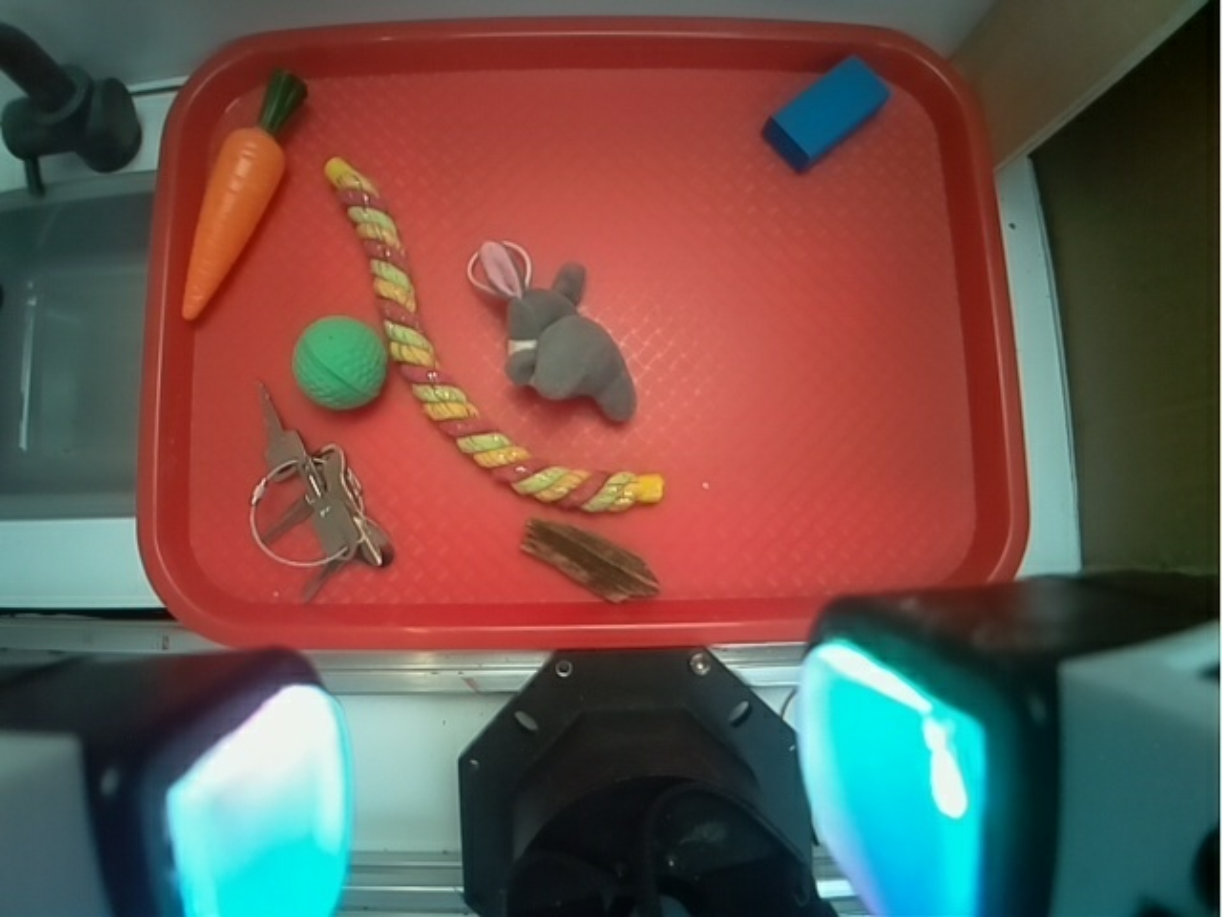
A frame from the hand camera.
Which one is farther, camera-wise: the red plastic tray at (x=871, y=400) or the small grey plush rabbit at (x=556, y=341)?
It's the red plastic tray.
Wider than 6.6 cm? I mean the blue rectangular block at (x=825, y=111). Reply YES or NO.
NO
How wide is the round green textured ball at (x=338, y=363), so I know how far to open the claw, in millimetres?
Approximately 39 mm.
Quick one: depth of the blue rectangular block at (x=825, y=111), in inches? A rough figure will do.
12 in.
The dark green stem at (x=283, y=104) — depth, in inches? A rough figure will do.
The dark green stem at (x=283, y=104) sits about 12 in away.
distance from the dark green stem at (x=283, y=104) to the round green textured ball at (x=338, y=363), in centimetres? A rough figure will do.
The distance is about 14 cm.
